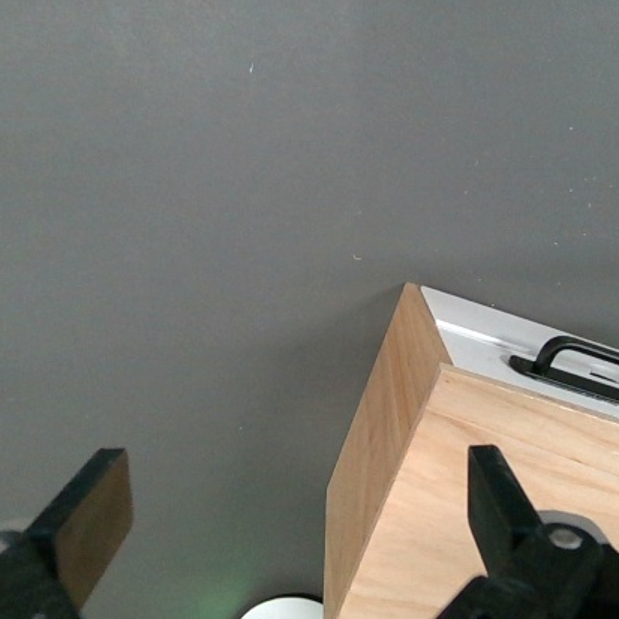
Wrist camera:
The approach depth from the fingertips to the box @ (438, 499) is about 231 millimetres.
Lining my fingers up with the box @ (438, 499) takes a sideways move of 81 millimetres right.
